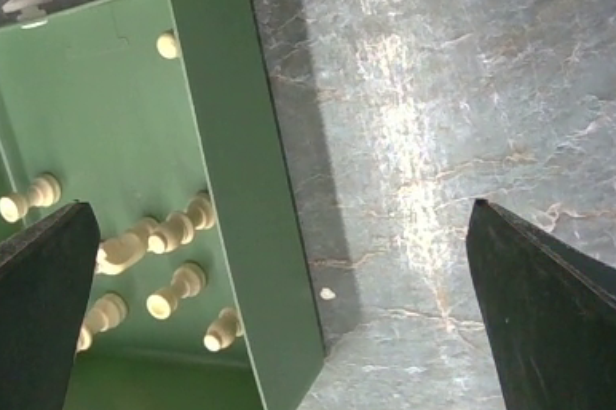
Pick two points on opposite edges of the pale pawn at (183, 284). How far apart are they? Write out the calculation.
True size ≈ 3.2 cm
Opposite edges: (153, 315), (200, 268)
Size in the image = √((200 - 153)² + (315 - 268)²) = 66 px
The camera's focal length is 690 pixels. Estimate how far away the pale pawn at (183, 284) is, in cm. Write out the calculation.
Depth = focal length · true size / size in the image = 690 · 3.2 / 66 = 33.5 cm
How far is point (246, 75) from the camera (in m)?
0.281
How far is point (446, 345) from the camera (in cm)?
30.0
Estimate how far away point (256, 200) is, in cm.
28.2
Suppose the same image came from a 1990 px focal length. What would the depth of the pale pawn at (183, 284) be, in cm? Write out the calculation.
Depth = focal length · true size / size in the image = 1990 · 3.2 / 66 = 96.5 cm
